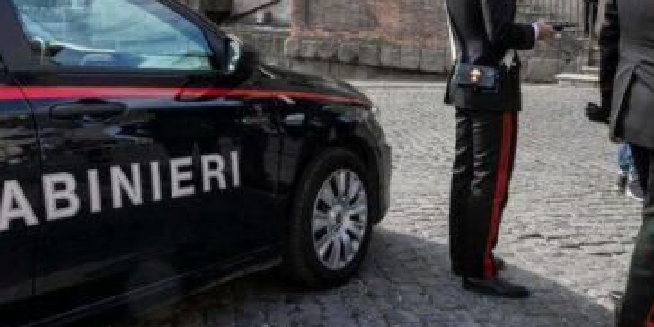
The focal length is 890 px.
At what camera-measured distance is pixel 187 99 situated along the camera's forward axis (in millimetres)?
3235

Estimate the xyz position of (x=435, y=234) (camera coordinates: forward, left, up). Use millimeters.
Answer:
(5345, -641, -416)

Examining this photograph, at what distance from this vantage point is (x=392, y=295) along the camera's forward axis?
4.15 m

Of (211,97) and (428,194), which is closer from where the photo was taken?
(211,97)

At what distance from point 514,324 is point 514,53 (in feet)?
3.90

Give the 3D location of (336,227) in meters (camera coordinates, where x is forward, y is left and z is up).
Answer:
(4.16, -0.04, -0.29)

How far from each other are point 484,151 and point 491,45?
1.55 feet

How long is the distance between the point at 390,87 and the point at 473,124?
12.2 m

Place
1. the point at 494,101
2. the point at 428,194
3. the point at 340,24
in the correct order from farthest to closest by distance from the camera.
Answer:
the point at 340,24 → the point at 428,194 → the point at 494,101

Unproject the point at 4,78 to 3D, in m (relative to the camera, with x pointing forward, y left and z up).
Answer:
(2.65, 0.98, 0.26)

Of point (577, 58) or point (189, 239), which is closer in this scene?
point (189, 239)

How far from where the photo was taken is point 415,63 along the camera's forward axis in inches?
719

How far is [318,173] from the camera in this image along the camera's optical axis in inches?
155

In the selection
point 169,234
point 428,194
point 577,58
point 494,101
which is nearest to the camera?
point 169,234

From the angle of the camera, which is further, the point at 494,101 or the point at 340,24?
the point at 340,24

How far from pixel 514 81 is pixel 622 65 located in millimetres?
595

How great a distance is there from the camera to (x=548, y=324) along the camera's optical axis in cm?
388

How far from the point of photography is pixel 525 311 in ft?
13.2

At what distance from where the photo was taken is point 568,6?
18253 millimetres

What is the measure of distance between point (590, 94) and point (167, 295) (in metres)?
12.3

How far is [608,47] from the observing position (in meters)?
3.65

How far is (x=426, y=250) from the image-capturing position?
496 centimetres

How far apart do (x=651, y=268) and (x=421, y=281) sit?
4.25 feet
